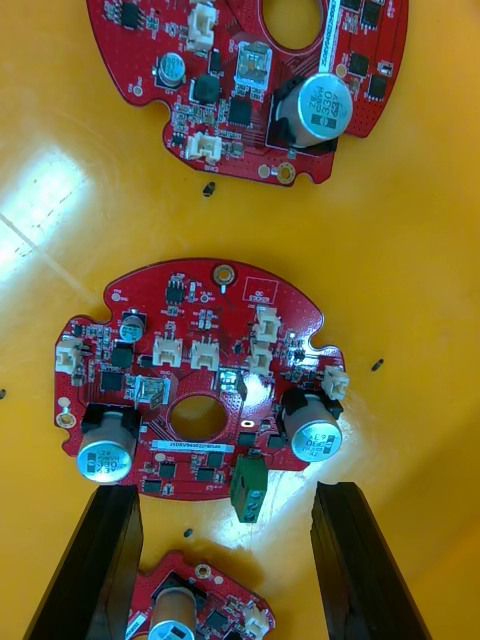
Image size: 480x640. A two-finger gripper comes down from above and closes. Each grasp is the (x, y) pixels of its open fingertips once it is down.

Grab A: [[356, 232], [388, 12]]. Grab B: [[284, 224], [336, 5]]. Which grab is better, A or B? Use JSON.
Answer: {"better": "B", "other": "misses"}

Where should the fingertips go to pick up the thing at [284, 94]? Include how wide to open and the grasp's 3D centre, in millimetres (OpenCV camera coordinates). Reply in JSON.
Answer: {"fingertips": [[278, 38], [331, 192]], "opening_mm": 43, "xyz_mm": [21, -53, 110]}

